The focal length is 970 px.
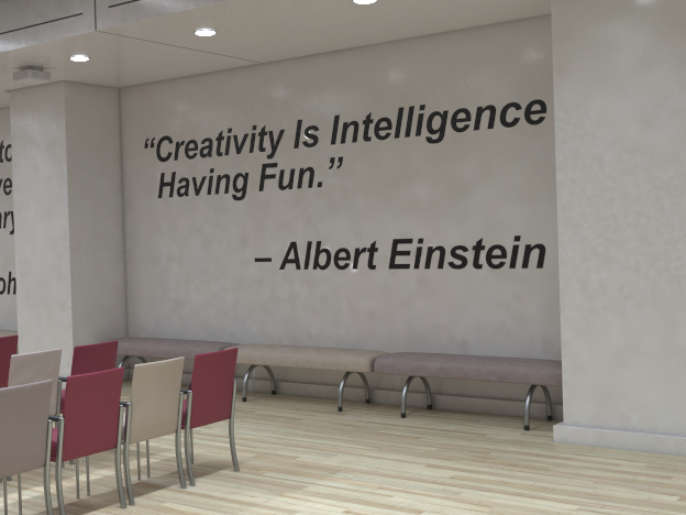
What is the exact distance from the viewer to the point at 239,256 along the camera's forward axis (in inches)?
417

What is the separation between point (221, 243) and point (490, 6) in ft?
13.6

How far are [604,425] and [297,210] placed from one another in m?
3.96

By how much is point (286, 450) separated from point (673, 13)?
4.32 meters

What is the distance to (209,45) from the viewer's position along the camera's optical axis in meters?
9.20

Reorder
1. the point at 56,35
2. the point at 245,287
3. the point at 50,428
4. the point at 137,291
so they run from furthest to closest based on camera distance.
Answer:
the point at 137,291 → the point at 245,287 → the point at 56,35 → the point at 50,428

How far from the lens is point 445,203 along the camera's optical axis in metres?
9.19

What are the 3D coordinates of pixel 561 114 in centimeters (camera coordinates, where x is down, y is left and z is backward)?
(-110, -168, -765)

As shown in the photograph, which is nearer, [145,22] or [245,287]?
[145,22]

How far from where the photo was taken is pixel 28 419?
5.39 m

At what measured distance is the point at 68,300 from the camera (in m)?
10.9

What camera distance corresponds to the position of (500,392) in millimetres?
8955

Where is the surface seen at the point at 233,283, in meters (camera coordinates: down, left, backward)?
(0.28, 1.20, -10.66)

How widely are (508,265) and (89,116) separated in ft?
17.3

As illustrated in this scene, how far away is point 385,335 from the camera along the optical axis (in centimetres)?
961

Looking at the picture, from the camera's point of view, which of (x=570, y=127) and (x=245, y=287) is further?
(x=245, y=287)

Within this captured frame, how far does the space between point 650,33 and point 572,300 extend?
2061 mm

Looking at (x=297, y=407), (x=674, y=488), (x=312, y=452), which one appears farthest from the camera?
(x=297, y=407)

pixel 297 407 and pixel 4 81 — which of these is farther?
pixel 4 81

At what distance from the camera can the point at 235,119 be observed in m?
10.6

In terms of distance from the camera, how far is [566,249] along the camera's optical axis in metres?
7.67

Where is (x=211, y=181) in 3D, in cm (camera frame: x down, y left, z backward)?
(-85, 147, -1079)

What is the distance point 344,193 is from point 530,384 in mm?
2617
